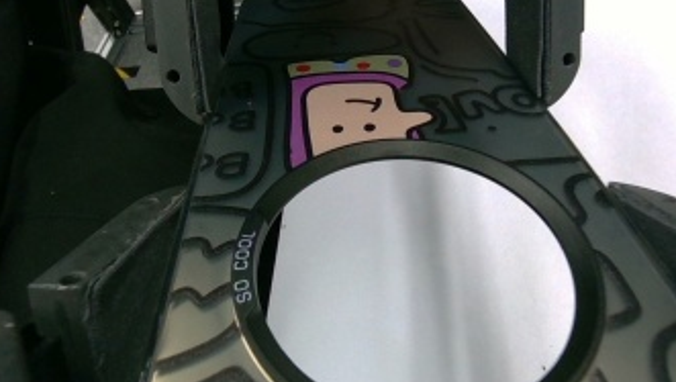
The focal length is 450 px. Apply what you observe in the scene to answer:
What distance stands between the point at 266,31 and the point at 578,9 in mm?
81

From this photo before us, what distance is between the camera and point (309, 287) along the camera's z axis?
6.3cm

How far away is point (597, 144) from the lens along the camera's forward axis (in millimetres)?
202

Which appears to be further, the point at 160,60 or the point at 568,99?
the point at 568,99

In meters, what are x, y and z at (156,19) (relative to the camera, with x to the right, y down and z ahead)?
(-0.039, -0.037, 0.097)

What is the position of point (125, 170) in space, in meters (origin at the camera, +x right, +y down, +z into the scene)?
(-0.119, -0.012, 0.255)

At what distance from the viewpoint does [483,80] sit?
98mm

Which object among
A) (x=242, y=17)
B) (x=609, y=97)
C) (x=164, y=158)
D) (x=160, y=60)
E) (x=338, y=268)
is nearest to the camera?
(x=338, y=268)

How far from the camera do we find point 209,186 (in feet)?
0.25

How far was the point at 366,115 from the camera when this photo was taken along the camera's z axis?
8.9cm

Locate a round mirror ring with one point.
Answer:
[409,284]

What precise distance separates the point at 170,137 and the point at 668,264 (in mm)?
273

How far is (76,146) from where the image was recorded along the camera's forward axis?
10.17 inches

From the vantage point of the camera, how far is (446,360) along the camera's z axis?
58 millimetres

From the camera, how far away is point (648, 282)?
6.0cm

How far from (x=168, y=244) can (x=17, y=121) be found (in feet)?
0.86

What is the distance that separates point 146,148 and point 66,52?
4.64 inches

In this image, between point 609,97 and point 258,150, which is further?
point 609,97
